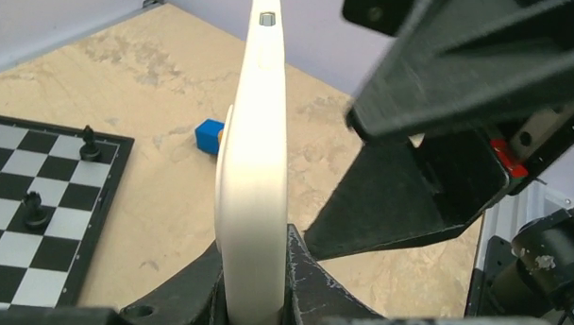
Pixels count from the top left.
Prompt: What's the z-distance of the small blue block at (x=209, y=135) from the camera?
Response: 538 mm

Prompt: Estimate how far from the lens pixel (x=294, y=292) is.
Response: 85 mm

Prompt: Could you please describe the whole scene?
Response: The photo looks over a beige, mottled tabletop, with a black and white checkered board holding dark game pieces on the left and a small blue block further back. A long white piece stands in the foreground, and large black mechanical parts, likely belonging to the gripper, fill much of the right side. A pale wall can be seen behind the table.

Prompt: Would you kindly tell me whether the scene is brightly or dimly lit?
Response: The scene is brightly lit.

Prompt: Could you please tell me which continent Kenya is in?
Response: Kenya is in Africa.

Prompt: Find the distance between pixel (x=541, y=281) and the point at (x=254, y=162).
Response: 450 mm

